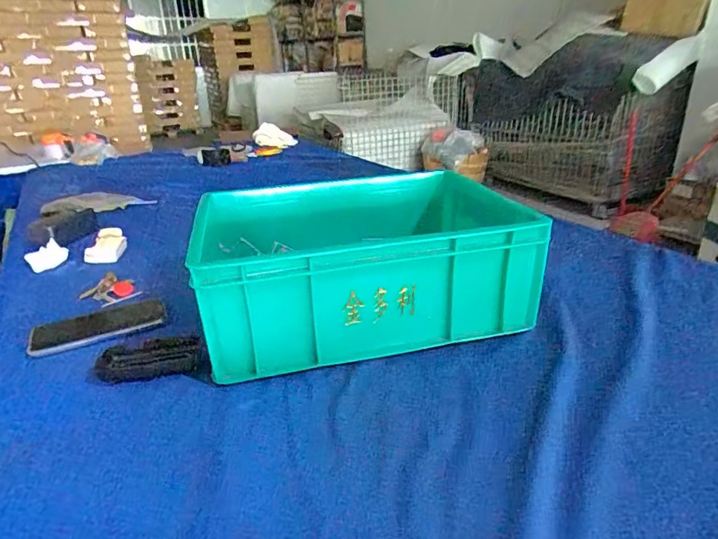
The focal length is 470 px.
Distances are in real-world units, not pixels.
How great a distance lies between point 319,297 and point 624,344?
1.162ft

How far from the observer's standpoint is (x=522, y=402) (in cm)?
52.0

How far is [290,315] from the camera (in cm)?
51.4

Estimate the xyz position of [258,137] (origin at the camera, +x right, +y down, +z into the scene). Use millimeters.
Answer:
(-410, -542, 1942)

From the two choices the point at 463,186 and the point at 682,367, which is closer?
the point at 682,367

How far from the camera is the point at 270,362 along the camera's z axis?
1.716ft

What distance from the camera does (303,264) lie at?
484mm

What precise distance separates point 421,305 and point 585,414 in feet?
0.675

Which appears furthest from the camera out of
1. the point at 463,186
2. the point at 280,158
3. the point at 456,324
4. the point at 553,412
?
the point at 280,158

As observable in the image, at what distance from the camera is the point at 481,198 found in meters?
0.684

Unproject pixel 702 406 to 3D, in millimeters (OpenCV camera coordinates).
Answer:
(359, 144, 497)

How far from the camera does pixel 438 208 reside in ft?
2.375

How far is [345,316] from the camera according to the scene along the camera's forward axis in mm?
528

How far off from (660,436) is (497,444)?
15.9cm

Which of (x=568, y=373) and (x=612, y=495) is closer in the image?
(x=612, y=495)

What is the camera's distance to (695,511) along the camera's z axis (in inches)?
16.59

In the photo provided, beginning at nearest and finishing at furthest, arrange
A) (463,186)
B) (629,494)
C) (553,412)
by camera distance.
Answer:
(629,494) < (553,412) < (463,186)

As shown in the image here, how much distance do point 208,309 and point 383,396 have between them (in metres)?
0.218

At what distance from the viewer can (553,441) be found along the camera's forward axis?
495 mm

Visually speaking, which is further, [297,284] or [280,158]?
[280,158]

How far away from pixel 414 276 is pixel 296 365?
0.542ft

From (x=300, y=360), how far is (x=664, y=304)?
45.5 centimetres

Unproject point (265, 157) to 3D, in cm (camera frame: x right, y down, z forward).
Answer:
(-34.5, -41.6, 175.9)
